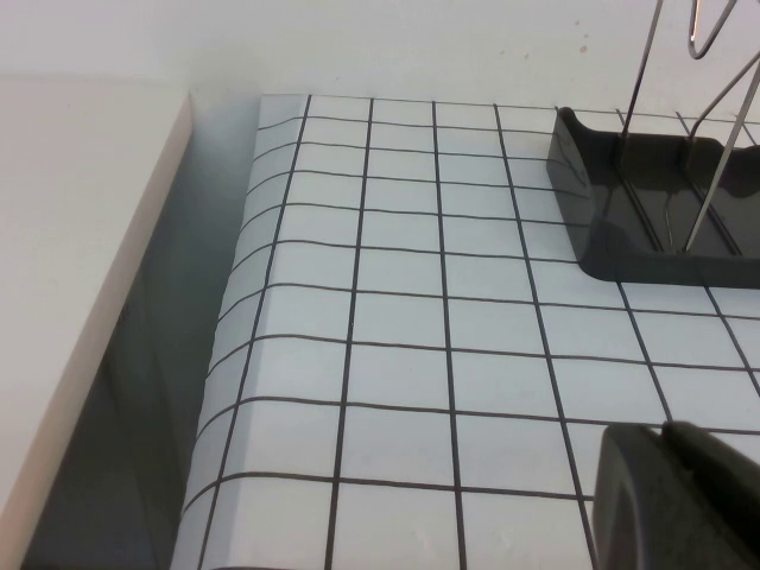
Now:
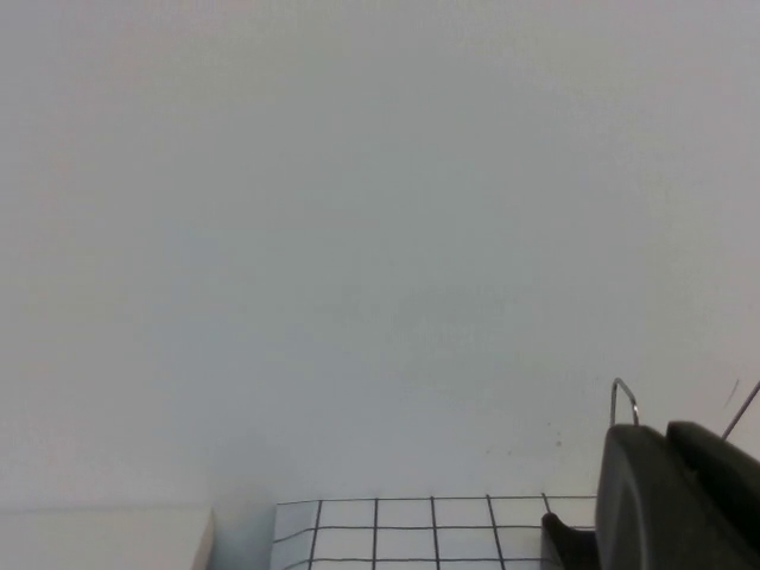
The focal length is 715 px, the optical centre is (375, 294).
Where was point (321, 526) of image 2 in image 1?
[310, 116]
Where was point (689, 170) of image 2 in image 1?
out of view
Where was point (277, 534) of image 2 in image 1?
[262, 123]
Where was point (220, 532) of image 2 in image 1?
[198, 119]
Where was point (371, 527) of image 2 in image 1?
[365, 121]
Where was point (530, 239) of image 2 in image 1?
out of view
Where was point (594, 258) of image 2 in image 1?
out of view
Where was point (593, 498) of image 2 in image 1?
[612, 113]
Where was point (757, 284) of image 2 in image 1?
out of view
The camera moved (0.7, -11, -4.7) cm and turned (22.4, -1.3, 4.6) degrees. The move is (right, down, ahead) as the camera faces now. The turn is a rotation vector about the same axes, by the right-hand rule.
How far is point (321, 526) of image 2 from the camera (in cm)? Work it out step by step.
Same point in image 1: (310, 116)
Lens distortion: small
With the camera's turn undone = (310, 116) rotated by (-22.4, 1.3, -4.6) degrees = (325, 405)
Parallax in y = 405 - 526 = -121 px
Pixels from centre = 405 - 294 = 111 px
Depth = (focal length · move down - pixels from centre · move ahead) / parallax = (715 · (-11) - 111 · (-4.7)) / (-121) = (-7865 - (-521.7)) / (-121) = -7343.3 / (-121) = 60.7 cm
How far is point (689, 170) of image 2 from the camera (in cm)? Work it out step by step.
Same point in image 1: out of view, so can't triangulate
Estimated depth ≈ 55.8 cm
